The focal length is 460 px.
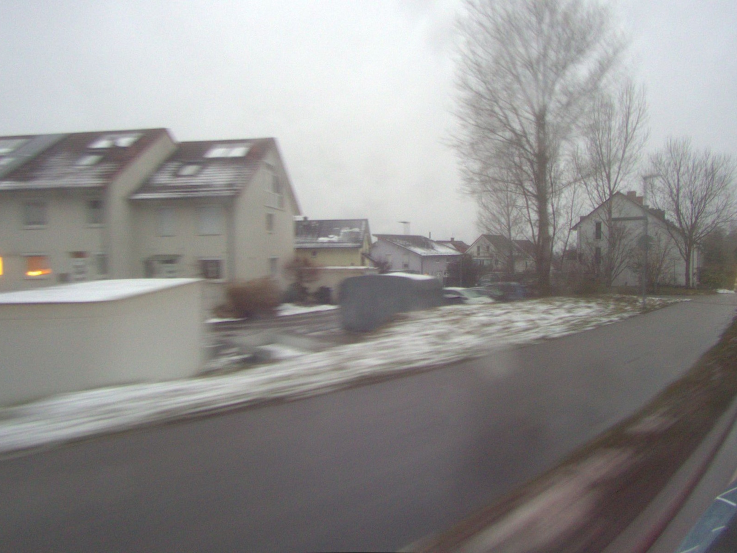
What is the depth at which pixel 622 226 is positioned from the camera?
49.7 meters

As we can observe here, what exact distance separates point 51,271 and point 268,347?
17907 millimetres

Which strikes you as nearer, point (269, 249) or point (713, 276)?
point (269, 249)

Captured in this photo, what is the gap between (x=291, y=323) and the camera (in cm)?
2160

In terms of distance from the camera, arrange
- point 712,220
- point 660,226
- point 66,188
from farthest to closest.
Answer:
point 660,226, point 712,220, point 66,188

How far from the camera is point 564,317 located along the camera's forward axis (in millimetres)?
14111

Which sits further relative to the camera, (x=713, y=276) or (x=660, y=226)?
(x=660, y=226)

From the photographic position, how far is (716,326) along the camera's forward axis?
1238cm

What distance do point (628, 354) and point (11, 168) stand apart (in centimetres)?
3086

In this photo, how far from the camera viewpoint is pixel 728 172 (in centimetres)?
3729

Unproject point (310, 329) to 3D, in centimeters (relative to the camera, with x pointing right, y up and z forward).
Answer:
(-254, -222, 1993)

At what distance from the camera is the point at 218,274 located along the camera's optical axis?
2521 centimetres

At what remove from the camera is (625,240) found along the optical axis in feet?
163

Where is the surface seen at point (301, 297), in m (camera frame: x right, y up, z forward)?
(-4.71, -1.45, 32.14)

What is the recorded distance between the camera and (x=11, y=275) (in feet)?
81.0

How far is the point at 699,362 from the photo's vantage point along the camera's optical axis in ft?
23.3

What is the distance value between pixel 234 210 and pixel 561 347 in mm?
20413

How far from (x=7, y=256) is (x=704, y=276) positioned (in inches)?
2440

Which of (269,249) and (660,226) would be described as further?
(660,226)

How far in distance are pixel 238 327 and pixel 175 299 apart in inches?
381

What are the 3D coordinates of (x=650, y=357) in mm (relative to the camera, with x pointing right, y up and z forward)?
(4675, -1291, 7663)

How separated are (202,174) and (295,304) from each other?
9043 mm

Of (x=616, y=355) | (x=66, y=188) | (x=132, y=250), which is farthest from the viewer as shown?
(x=132, y=250)
